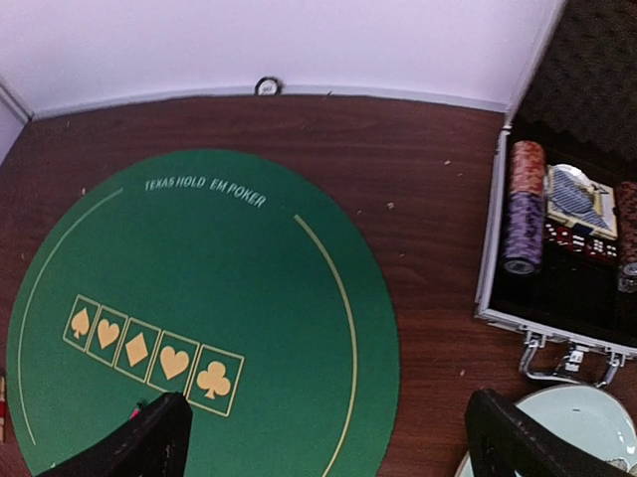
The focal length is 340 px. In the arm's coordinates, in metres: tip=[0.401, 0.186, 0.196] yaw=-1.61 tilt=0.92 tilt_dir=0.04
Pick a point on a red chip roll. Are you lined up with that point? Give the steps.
Red chip roll: at (528, 154)
Where the gripper would land, going straight down: (354, 410)
Error right in the image: about 0.190 m
Error up in the image: about 0.212 m
Image right, in the arm's axes = (cos(yaw), sin(yaw)) = (cos(-1.61), sin(-1.61)) = (-0.039, -0.999)
Image up, in the arm's axes = (-sin(yaw), cos(yaw)) = (0.999, -0.039)
Move = error right * image right + error up * image up = 0.190 * (-0.039, -0.999) + 0.212 * (0.999, -0.039) = (0.204, -0.198) m
New position = tip + move = (0.401, 0.186) + (0.204, -0.198) = (0.605, -0.012) m
Length of the move = sqrt(0.204^2 + (-0.198)^2) = 0.284 m
Lined up (within 0.02 m)? 0.284 >= 0.02, so no
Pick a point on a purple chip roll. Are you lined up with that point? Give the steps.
Purple chip roll: at (523, 236)
Where the gripper would land, going straight down: (354, 410)
Error right in the image: about 0.153 m
Error up in the image: about 0.124 m
Image right, in the arm's axes = (cos(yaw), sin(yaw)) = (cos(-1.61), sin(-1.61)) = (-0.039, -0.999)
Image up, in the arm's axes = (-sin(yaw), cos(yaw)) = (0.999, -0.039)
Move = error right * image right + error up * image up = 0.153 * (-0.039, -0.999) + 0.124 * (0.999, -0.039) = (0.118, -0.158) m
New position = tip + move = (0.401, 0.186) + (0.118, -0.158) = (0.519, 0.028) m
Length of the move = sqrt(0.118^2 + (-0.158)^2) = 0.197 m
Lined up (within 0.02 m)? 0.197 >= 0.02, so no
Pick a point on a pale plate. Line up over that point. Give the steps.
Pale plate: at (582, 414)
Where the gripper would land, going straight down: (354, 410)
Error right in the image: about 0.203 m
Error up in the image: about -0.037 m
Image right, in the arm's axes = (cos(yaw), sin(yaw)) = (cos(-1.61), sin(-1.61)) = (-0.039, -0.999)
Image up, in the arm's axes = (-sin(yaw), cos(yaw)) = (0.999, -0.039)
Move = error right * image right + error up * image up = 0.203 * (-0.039, -0.999) + (-0.037) * (0.999, -0.039) = (-0.045, -0.201) m
New position = tip + move = (0.401, 0.186) + (-0.045, -0.201) = (0.356, -0.015) m
Length of the move = sqrt((-0.045)^2 + (-0.201)^2) = 0.206 m
Lined up already (within 0.02 m)? 0.206 >= 0.02, so no
